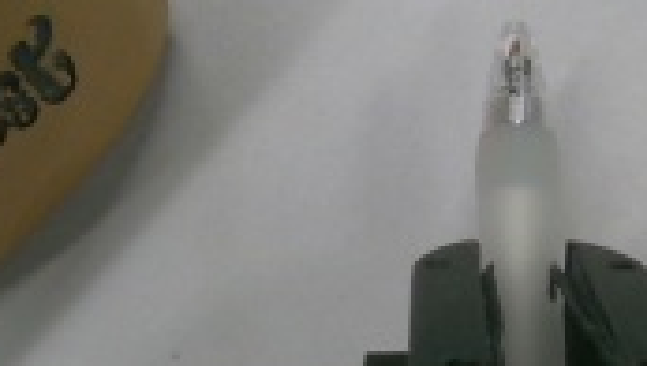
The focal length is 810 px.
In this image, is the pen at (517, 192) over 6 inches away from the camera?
No.
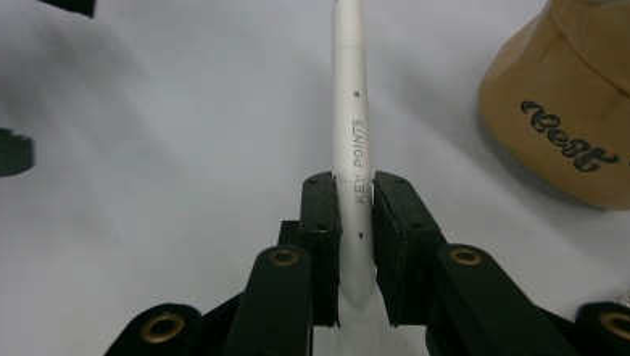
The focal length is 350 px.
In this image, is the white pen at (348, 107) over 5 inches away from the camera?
No.
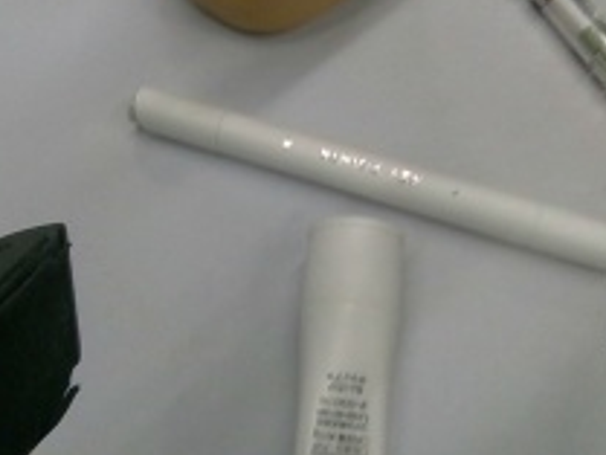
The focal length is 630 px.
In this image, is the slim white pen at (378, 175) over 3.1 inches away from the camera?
Yes.
